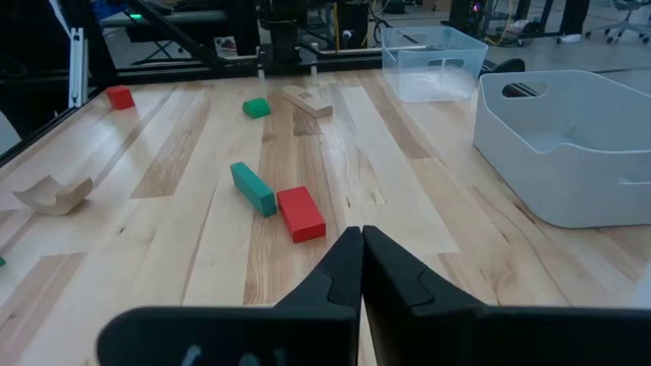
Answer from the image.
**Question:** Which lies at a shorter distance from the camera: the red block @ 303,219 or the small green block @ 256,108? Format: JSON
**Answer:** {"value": "red block"}

